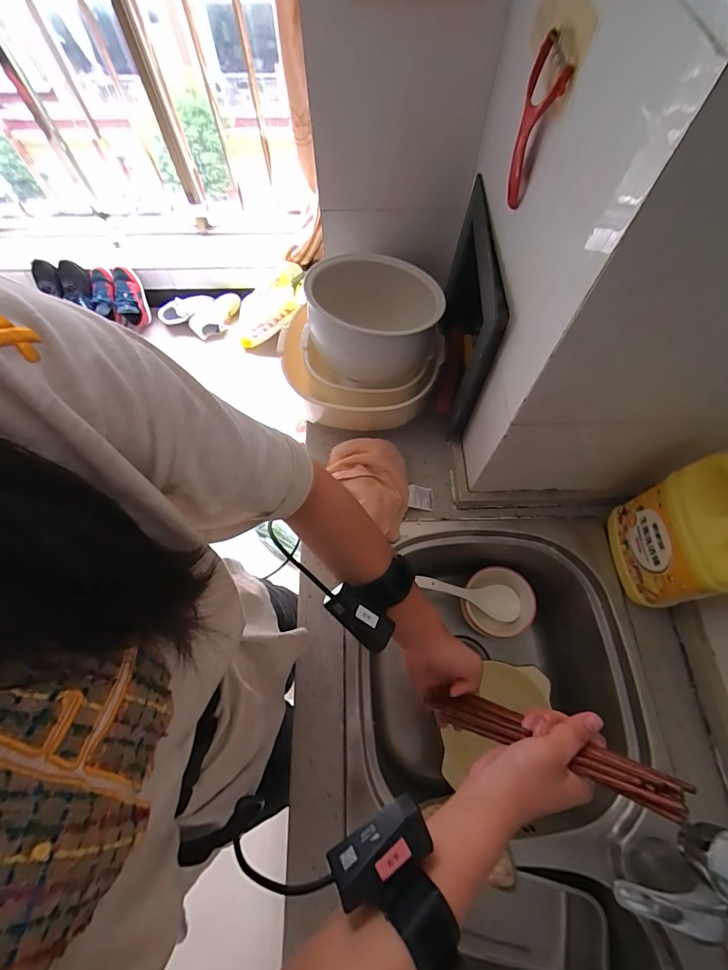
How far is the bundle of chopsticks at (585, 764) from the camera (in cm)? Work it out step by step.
Edges: (428, 696), (688, 808)
Physical size ≈ 25.9 cm
Apparent size = √((688 − 428)² + (808 − 696)²) = 283 px
Focal length ≈ 400 px
Distance from the camera = focal length × physical size ÷ apparent size = 400 × 25.9 ÷ 283 = 36.6 cm
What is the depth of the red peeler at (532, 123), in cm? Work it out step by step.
Edges: (555, 28), (513, 210)
Physical size ≈ 17.1 cm
Apparent size = √((555 − 513)² + (210 − 28)²) = 187 px
Distance from the camera = focal length × physical size ÷ apparent size = 400 × 17.1 ÷ 187 = 36.6 cm
